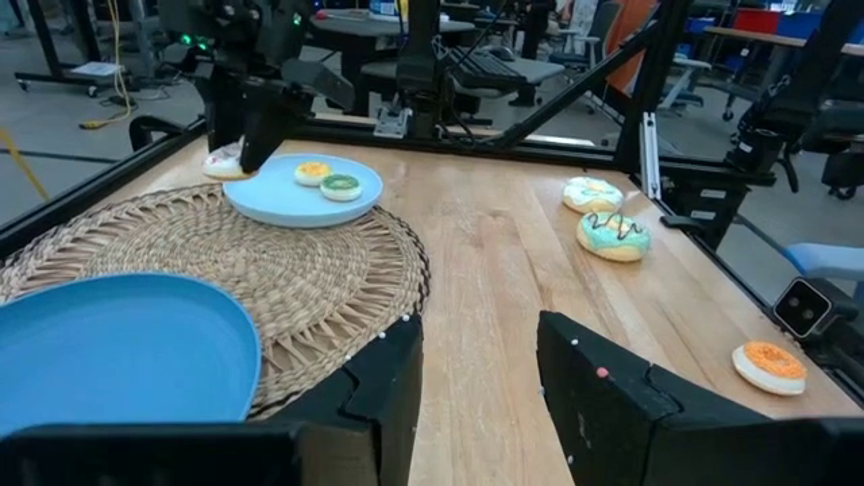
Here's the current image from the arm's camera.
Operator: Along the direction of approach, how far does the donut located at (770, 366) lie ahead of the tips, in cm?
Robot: 19.1
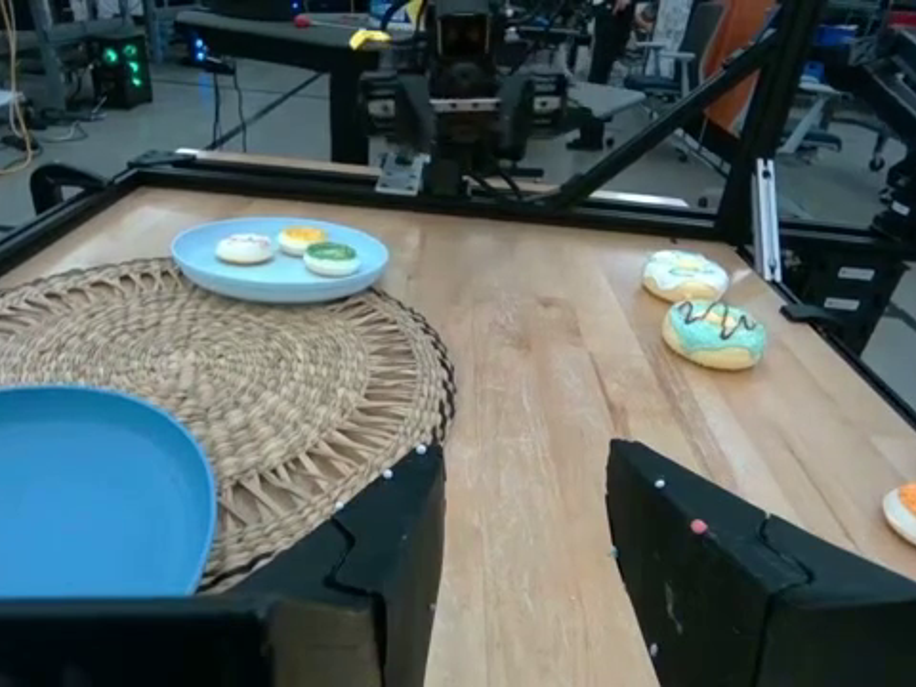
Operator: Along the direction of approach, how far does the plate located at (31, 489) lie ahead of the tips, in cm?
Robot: 15.4
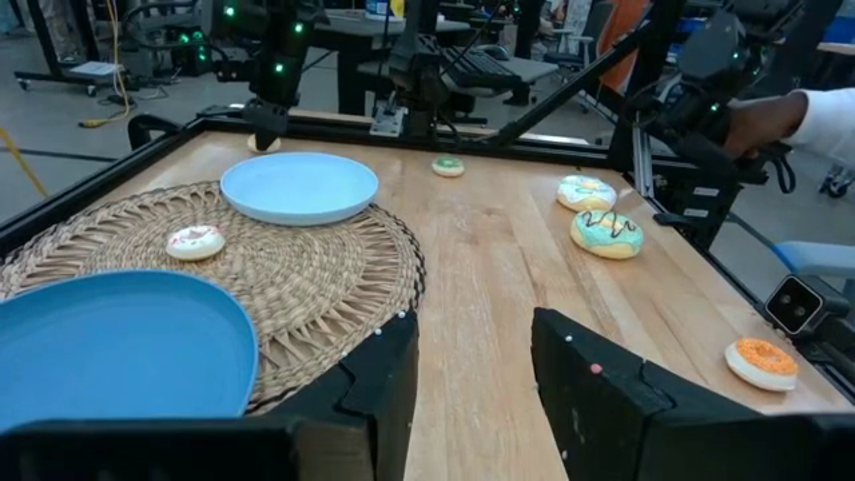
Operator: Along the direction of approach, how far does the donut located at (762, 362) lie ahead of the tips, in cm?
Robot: 19.1
